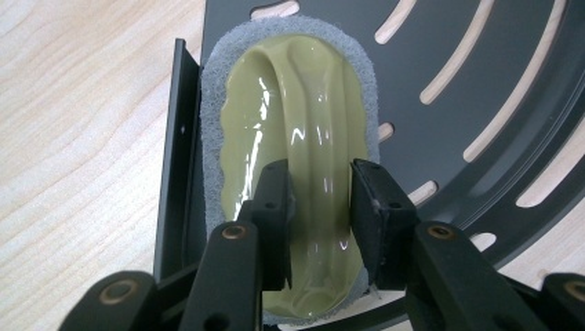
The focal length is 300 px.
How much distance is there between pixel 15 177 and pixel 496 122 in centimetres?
24.9

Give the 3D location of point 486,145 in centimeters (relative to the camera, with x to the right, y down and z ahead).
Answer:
(10.7, -1.1, 16.4)

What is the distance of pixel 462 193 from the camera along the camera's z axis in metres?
0.164

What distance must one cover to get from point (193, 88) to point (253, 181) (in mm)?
59

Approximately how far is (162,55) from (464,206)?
17.7cm

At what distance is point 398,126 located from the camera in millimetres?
160

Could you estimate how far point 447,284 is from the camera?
55 millimetres

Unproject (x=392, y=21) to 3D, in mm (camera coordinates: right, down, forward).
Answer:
(53, -76, 157)

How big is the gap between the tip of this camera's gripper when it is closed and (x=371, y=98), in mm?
45

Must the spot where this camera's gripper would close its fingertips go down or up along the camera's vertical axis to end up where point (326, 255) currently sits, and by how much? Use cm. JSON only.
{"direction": "down", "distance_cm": 2.1}

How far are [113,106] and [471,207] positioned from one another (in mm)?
194

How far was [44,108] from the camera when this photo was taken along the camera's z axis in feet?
0.470

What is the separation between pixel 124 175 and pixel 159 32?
73 mm

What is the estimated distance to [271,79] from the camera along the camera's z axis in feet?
0.319

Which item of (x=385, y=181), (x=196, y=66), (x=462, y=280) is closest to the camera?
(x=462, y=280)

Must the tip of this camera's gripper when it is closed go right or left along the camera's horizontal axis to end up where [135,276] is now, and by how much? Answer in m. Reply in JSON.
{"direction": "left", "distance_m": 0.042}

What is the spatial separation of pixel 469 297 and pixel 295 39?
81 mm

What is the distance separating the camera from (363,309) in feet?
0.536

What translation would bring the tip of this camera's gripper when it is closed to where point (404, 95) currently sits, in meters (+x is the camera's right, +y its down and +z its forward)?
(0.050, -0.045, 0.046)

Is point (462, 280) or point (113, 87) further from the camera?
point (113, 87)

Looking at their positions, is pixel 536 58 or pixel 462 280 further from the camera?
pixel 536 58

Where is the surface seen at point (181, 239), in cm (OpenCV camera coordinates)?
(-5.5, 3.7, 14.9)

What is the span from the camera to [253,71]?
0.098 metres

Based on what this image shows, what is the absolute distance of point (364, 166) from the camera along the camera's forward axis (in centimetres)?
9.5

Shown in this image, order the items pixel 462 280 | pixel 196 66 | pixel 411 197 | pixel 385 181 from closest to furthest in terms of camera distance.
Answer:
pixel 462 280 → pixel 385 181 → pixel 196 66 → pixel 411 197

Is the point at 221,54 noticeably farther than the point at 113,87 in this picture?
No

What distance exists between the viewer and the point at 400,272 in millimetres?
78
